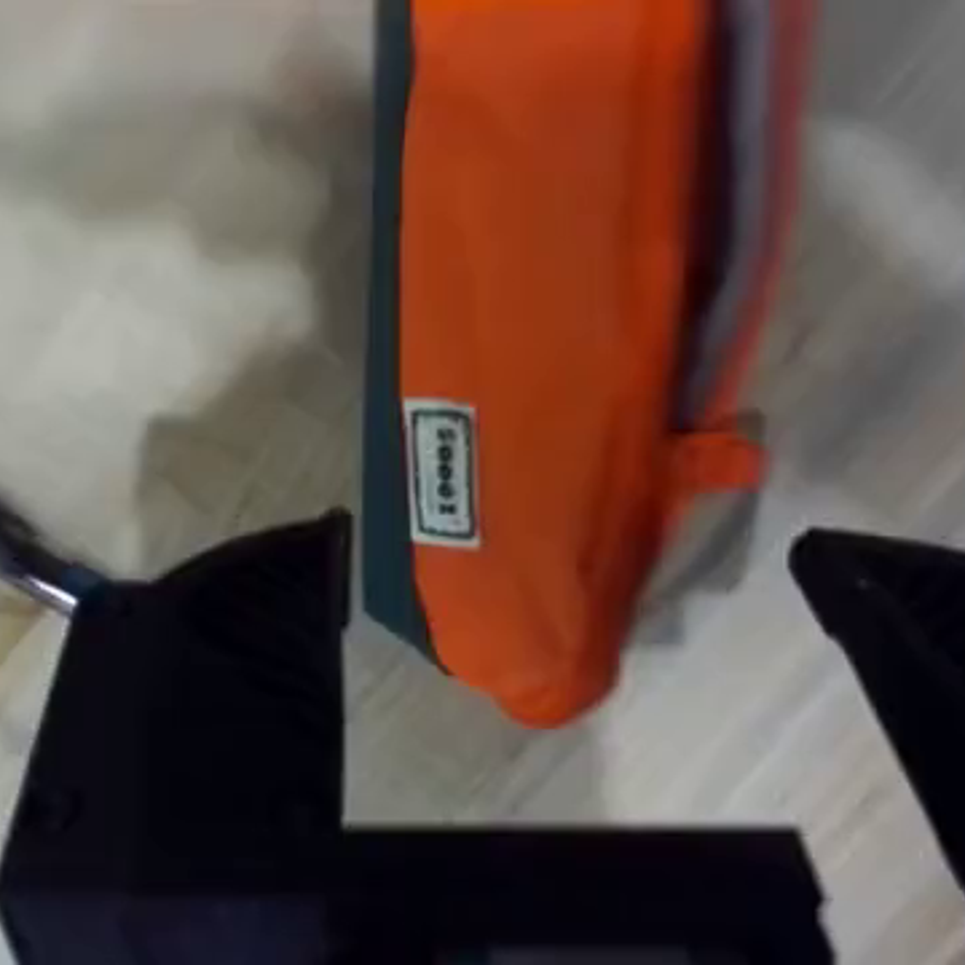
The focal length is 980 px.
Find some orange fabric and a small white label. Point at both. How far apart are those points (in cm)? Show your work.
Orange fabric: pixel (556, 103), depth ≈ 19.8 cm
Small white label: pixel (435, 419), depth ≈ 24.3 cm
Difference across the image ≈ 6.4 cm
Depth difference = 24.3 - 19.8 = 4.5 cm
Straight-line distance = sqrt(difference across the image^2 + depth difference^2) = sqrt(6.4^2 + 4.5^2) = 7.8 cm
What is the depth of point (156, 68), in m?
0.258
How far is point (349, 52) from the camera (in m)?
0.263
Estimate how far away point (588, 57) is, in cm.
19.0
